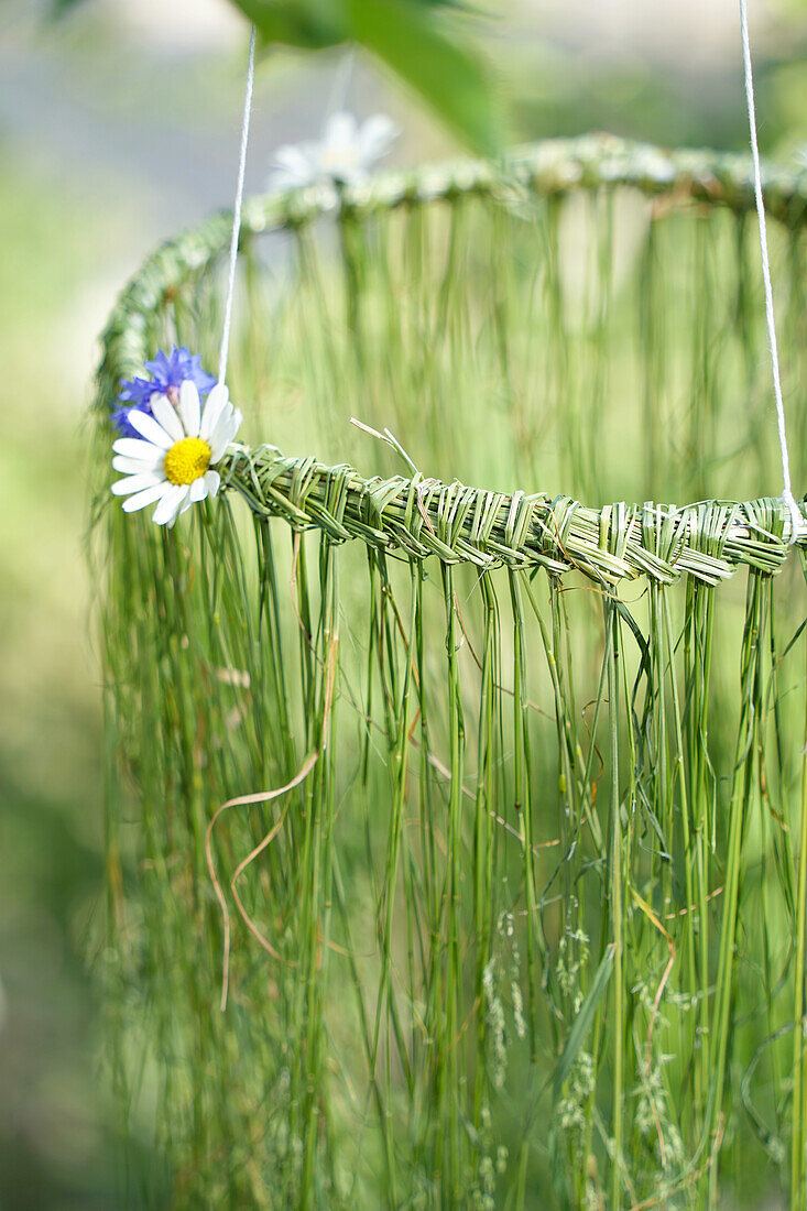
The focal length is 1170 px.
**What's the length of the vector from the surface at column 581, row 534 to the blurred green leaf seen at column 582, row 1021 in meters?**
0.143

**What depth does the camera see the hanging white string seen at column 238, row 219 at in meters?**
0.382

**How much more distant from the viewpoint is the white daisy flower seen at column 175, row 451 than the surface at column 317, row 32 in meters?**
0.080

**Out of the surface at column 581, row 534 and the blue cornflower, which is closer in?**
surface at column 581, row 534

